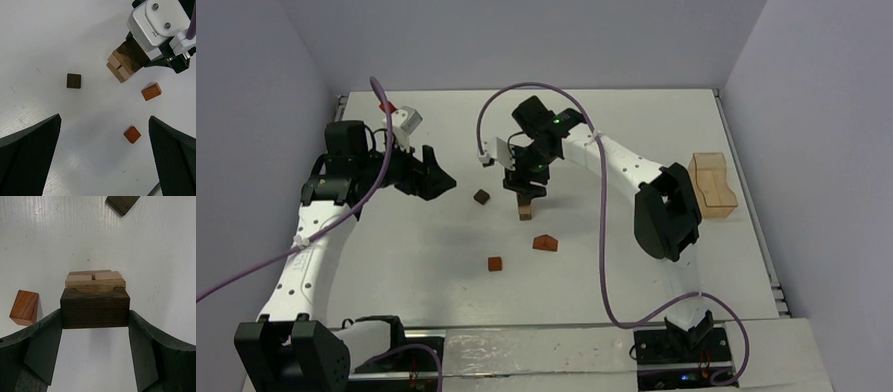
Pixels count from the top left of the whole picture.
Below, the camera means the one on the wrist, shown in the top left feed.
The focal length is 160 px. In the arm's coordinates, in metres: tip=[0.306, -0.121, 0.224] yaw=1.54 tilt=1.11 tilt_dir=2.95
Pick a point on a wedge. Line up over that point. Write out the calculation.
Wedge: pixel (151, 91)
Going straight down, the gripper lands at: (77, 125)
Error right in the image ≈ 0.181 m
Error up in the image ≈ 0.089 m
Image right, in the arm's axes = (cos(yaw), sin(yaw)) = (cos(1.54), sin(1.54)) = (0.031, 1.000)
Image up, in the arm's axes = (-sin(yaw), cos(yaw)) = (-1.000, 0.031)
Move = error right · image right + error up · image up = 0.181 · (0.031, 1.000) + 0.089 · (-1.000, 0.031) = (-0.083, 0.184) m
Target = tip + move = (0.306, -0.121) + (-0.083, 0.184) = (0.223, 0.063) m
Length of the move = √((-0.083)² + 0.184²) = 0.202 m
Lined up before the move (within 0.02 m)? 0.202 ≥ 0.02, so no
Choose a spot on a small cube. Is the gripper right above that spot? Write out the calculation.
Small cube: pixel (73, 81)
Going straight down, the gripper lands at: (77, 125)
Error right in the image ≈ -0.016 m
Error up in the image ≈ 0.096 m
Image right, in the arm's axes = (cos(yaw), sin(yaw)) = (cos(1.54), sin(1.54)) = (0.031, 1.000)
Image up, in the arm's axes = (-sin(yaw), cos(yaw)) = (-1.000, 0.031)
Move = error right · image right + error up · image up = -0.016 · (0.031, 1.000) + 0.096 · (-1.000, 0.031) = (-0.096, -0.013) m
Target = tip + move = (0.306, -0.121) + (-0.096, -0.013) = (0.210, -0.134) m
Length of the move = √((-0.096)² + (-0.013)²) = 0.097 m
Lined up (within 0.02 m)? 0.097 ≥ 0.02, so no
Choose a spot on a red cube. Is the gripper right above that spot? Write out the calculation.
Red cube: pixel (132, 134)
Going straight down, the gripper lands at: (77, 125)
Error right in the image ≈ 0.127 m
Error up in the image ≈ -0.018 m
Image right, in the arm's axes = (cos(yaw), sin(yaw)) = (cos(1.54), sin(1.54)) = (0.031, 1.000)
Image up, in the arm's axes = (-sin(yaw), cos(yaw)) = (-1.000, 0.031)
Move = error right · image right + error up · image up = 0.127 · (0.031, 1.000) + (-0.018) · (-1.000, 0.031) = (0.022, 0.126) m
Target = tip + move = (0.306, -0.121) + (0.022, 0.126) = (0.328, 0.005) m
Length of the move = √(0.022² + 0.126²) = 0.128 m
Lined up (within 0.02 m)? 0.128 ≥ 0.02, so no
